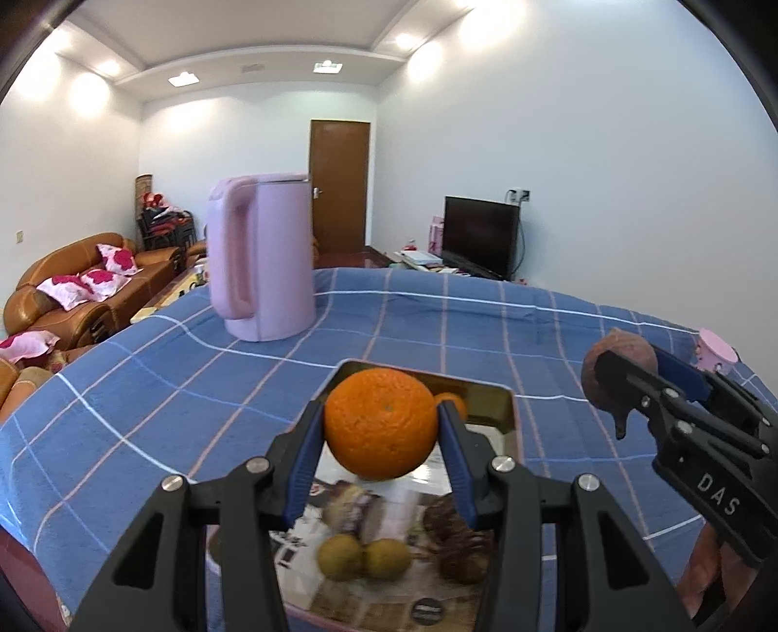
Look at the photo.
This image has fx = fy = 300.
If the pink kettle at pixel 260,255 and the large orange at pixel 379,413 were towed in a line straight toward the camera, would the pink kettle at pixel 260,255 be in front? No
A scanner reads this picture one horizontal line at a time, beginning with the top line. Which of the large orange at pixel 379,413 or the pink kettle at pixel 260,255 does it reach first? The pink kettle
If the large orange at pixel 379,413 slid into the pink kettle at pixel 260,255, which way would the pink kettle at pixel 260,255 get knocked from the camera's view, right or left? Left
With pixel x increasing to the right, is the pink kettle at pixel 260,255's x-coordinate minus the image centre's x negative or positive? Negative
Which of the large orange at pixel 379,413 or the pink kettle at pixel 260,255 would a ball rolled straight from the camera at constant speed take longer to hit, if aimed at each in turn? The pink kettle
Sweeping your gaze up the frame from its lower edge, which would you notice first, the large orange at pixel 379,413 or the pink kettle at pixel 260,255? The large orange
